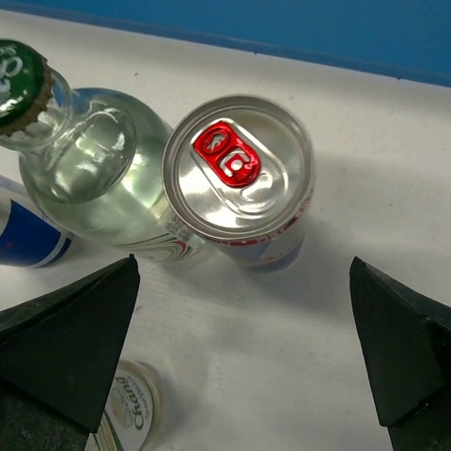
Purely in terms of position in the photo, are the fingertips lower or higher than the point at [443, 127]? lower
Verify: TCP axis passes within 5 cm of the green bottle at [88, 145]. no
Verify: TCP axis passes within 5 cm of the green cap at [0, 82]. no
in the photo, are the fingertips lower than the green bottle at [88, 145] yes
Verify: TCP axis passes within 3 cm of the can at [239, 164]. no
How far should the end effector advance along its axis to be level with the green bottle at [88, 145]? roughly 1.7 cm
